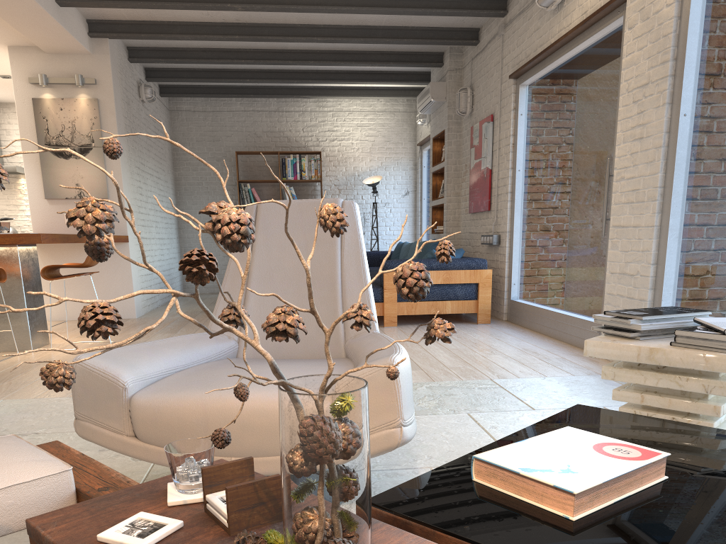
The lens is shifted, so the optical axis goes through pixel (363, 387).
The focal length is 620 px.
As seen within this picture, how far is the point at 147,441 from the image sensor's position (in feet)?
5.91

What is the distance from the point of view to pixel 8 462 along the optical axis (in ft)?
4.08

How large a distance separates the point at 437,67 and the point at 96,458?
7240 mm

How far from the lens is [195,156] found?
29.4 inches

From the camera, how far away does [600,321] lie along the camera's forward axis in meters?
2.20

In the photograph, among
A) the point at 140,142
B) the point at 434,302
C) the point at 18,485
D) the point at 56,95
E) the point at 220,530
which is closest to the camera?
the point at 220,530

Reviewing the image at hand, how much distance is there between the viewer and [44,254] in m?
6.78

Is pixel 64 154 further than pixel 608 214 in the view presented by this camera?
Yes

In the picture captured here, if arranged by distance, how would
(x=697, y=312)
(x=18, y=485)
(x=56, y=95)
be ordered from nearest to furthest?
(x=18, y=485)
(x=697, y=312)
(x=56, y=95)

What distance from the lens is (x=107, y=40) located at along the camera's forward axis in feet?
20.9

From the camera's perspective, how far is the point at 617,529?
1078 millimetres

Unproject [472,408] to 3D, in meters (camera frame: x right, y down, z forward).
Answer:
(0.55, 0.11, 3.13)

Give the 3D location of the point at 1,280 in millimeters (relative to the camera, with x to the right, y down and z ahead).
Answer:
(-2734, -803, 4668)

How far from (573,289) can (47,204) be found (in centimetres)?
550

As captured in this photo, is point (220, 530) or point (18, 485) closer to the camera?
point (220, 530)

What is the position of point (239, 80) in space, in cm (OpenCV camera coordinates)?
(-162, -405, 815)

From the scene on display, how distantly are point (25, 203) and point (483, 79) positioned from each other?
6774mm

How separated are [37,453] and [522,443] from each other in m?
1.05

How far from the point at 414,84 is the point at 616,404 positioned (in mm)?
6875

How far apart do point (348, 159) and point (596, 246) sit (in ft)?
21.2

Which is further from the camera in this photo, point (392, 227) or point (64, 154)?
point (392, 227)

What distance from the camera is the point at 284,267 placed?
2365 mm

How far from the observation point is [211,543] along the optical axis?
3.16 feet
